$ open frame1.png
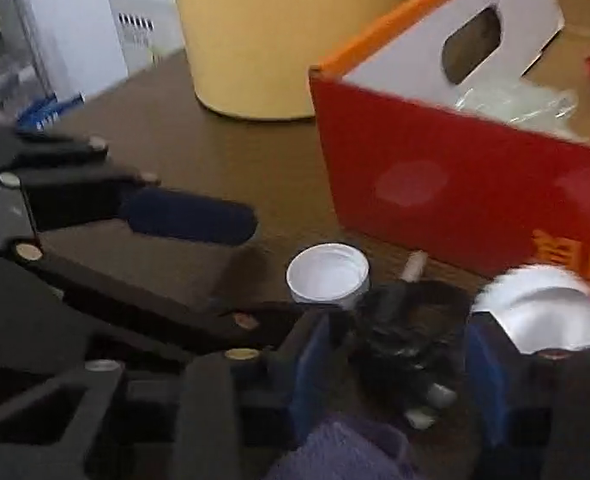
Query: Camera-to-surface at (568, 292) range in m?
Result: 0.168 meters.
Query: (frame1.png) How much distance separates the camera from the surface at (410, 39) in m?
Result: 0.262 meters.
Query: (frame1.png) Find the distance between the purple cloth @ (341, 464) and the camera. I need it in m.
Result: 0.171 meters.
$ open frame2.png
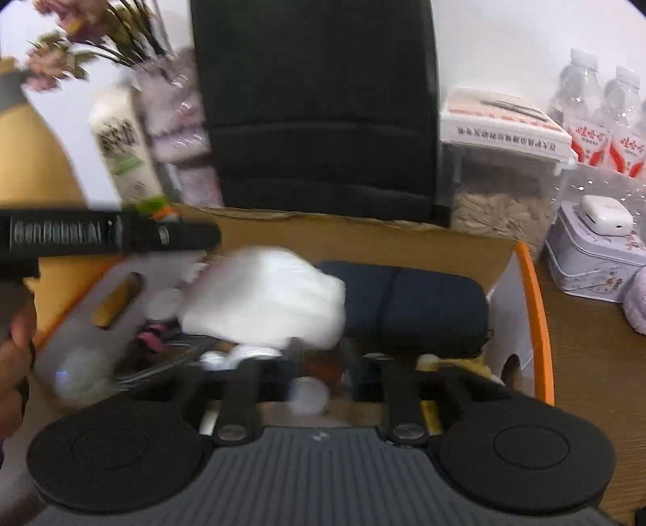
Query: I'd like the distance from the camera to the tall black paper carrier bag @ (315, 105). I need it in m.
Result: 0.246 meters.
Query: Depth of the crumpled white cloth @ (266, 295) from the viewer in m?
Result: 0.191 meters.
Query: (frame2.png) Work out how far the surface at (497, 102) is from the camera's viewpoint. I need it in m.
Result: 0.212 meters.
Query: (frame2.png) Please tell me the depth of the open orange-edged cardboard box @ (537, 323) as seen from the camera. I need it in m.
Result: 0.129 meters.
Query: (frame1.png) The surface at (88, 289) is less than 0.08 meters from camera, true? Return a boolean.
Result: False
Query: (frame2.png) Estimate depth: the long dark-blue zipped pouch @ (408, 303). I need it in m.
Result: 0.192 meters.
